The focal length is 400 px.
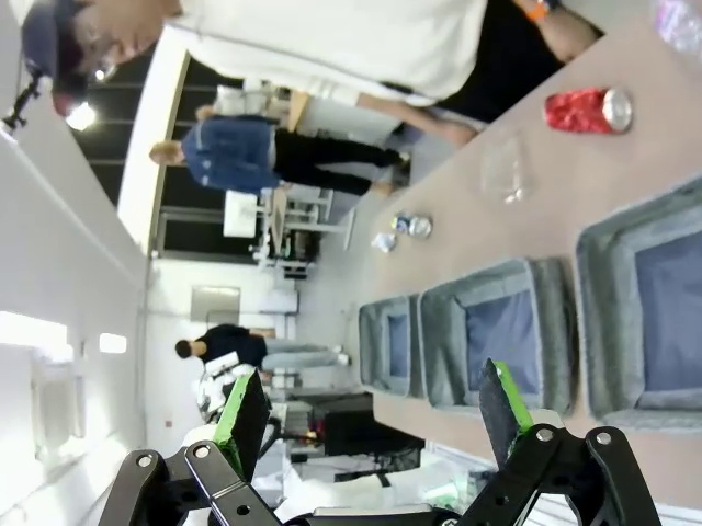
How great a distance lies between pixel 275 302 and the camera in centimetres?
579.5

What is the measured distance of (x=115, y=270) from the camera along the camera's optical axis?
3929mm

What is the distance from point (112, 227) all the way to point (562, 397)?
14.302ft

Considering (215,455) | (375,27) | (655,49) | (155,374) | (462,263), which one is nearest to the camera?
(215,455)

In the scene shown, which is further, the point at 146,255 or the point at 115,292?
the point at 146,255

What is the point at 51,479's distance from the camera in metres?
1.88

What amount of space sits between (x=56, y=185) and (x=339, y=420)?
252.3 centimetres

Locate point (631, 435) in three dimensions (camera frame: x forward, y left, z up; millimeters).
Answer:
(365, -337, -195)

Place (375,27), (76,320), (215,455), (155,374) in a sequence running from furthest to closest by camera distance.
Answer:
(155,374)
(76,320)
(375,27)
(215,455)

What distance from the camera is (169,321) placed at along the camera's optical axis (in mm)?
5288

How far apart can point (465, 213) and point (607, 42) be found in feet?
1.40

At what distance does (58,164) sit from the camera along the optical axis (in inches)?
91.40

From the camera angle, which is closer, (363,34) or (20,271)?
(363,34)

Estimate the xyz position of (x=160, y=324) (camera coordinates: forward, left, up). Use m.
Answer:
(5.233, 2.660, -0.751)

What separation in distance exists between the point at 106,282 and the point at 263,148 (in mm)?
2576

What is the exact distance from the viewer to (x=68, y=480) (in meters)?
2.14

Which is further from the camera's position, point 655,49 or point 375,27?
point 375,27

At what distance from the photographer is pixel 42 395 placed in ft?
6.63

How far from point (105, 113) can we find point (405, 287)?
17.458 feet

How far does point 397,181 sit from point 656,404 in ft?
9.39

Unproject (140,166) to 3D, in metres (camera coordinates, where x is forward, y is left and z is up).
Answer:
(5.053, 2.953, 1.504)

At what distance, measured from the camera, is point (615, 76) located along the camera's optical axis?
399 mm

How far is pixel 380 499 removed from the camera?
856 mm
